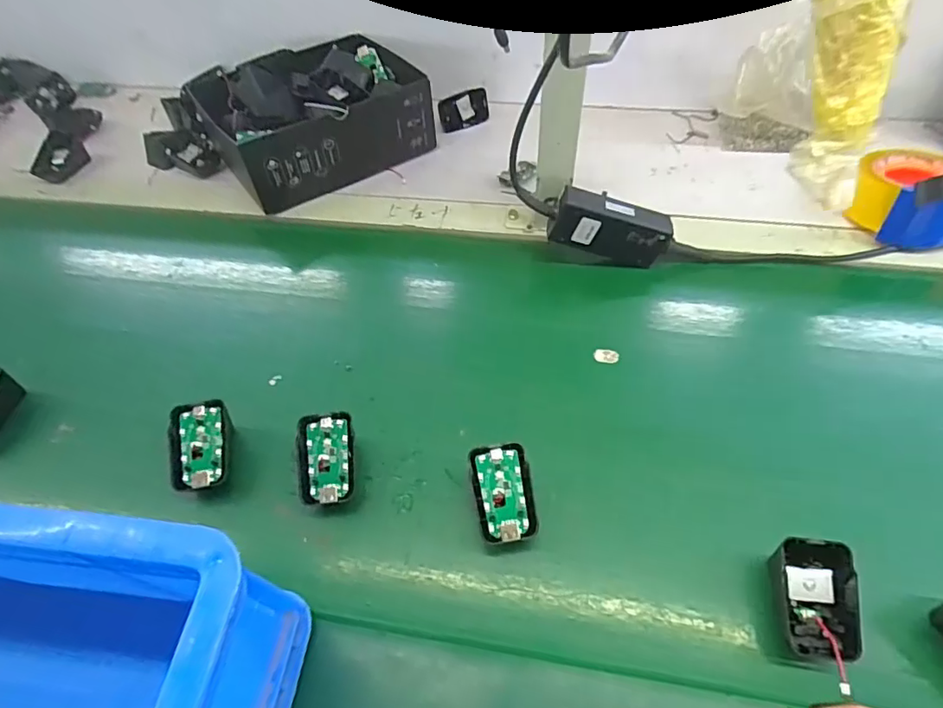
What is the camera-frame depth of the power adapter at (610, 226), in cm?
53.3
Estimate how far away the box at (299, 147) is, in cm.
66.8
